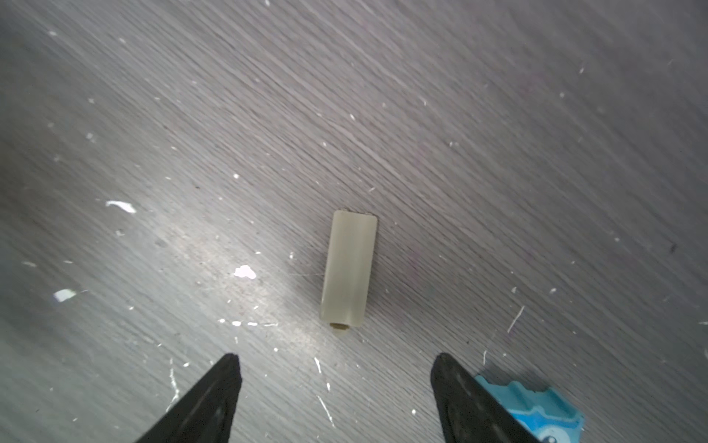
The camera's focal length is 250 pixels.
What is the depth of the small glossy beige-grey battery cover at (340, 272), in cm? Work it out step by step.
True size ≈ 2.3 cm
Endpoints: (325, 270), (369, 276)
Size in pixels = √((369 - 325)² + (276 - 270)²) = 44 px
Distance from the camera = focal length × true size / size in pixels = 250 × 2.3 / 44 = 13.1 cm
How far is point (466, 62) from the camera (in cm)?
12.6
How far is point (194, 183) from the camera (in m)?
0.135
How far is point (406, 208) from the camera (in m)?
0.134
